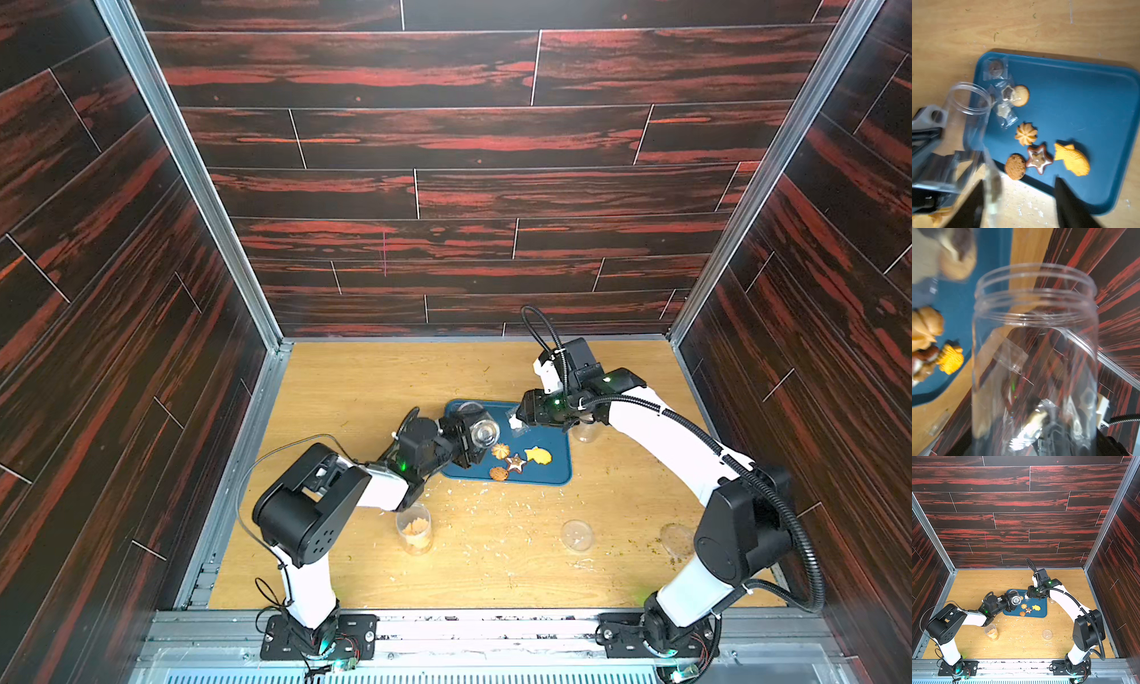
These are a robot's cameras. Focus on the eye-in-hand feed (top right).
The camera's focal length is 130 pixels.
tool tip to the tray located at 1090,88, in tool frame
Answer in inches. right: 5 inches, then up: 1 inch, then forward: 6 inches
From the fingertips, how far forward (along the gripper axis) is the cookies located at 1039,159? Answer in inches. 4 inches
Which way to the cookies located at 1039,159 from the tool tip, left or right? right
